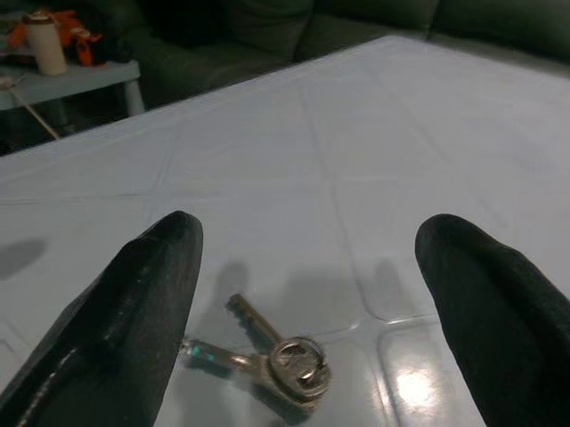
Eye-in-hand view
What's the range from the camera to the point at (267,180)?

9.8 in

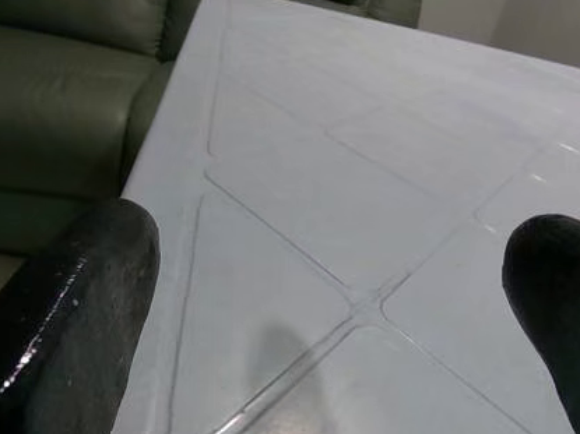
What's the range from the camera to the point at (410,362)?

7.8 in

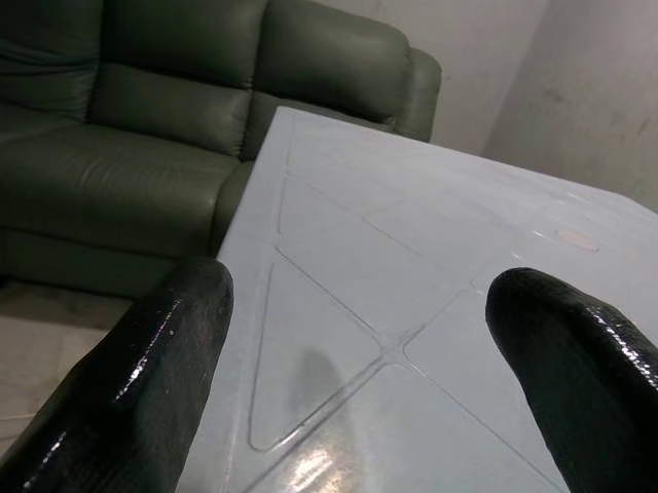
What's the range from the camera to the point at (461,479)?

6.3 in

